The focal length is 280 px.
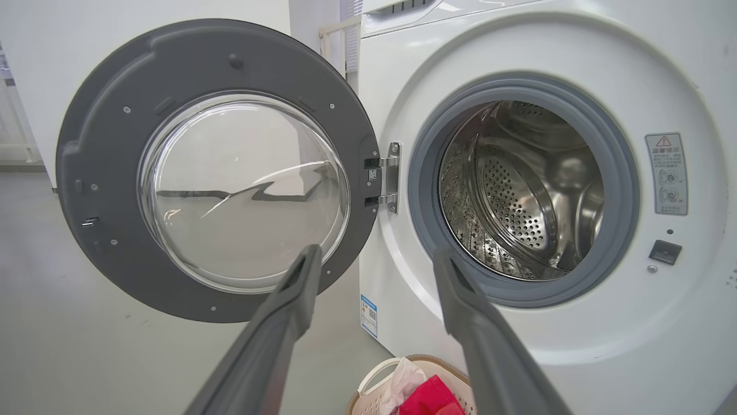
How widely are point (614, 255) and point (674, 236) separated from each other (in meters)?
0.061

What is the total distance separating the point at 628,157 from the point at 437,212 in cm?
33.8

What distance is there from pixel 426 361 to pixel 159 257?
50.9 centimetres

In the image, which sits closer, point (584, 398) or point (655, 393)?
point (655, 393)

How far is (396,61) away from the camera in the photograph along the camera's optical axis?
0.489m

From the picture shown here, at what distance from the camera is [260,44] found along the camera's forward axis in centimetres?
38.7

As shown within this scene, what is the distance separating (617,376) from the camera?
334mm

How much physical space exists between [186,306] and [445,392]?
0.479m

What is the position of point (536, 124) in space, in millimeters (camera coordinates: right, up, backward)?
(400, 194, -651)

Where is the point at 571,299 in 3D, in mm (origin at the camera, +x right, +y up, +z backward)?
(285, -128, -382)

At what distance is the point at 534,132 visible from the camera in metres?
0.667

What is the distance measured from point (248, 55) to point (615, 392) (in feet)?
2.149

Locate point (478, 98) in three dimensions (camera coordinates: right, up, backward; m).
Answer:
(0.166, 0.159, -0.412)

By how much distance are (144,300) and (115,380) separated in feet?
1.439

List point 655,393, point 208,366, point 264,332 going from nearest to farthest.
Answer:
point 264,332, point 655,393, point 208,366

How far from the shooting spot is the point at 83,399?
601 mm

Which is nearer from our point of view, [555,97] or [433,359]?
[555,97]

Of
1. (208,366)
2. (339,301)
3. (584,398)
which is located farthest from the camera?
(339,301)

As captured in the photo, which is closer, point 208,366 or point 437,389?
point 437,389

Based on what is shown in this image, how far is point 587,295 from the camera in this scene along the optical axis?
36.4 centimetres

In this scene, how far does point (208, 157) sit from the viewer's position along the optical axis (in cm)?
39.7

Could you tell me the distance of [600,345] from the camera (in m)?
0.356

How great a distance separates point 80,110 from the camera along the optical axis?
0.330 metres
